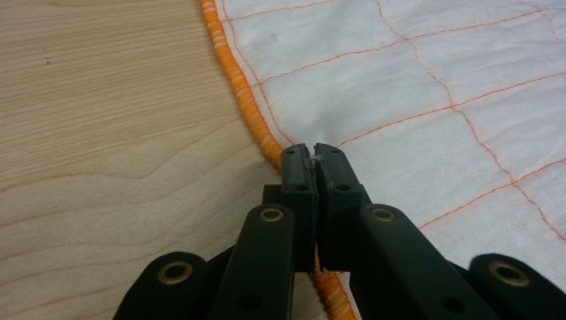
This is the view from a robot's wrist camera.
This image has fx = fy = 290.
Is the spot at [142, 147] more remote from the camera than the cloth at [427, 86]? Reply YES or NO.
NO
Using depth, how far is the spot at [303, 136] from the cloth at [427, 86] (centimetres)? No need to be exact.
7 centimetres
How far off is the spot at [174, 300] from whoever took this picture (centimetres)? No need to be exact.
5 centimetres
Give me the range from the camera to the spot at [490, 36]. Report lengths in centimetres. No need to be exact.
17 centimetres
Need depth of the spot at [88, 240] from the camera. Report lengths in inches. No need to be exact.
4 inches
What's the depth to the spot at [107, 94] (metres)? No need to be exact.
0.12 metres
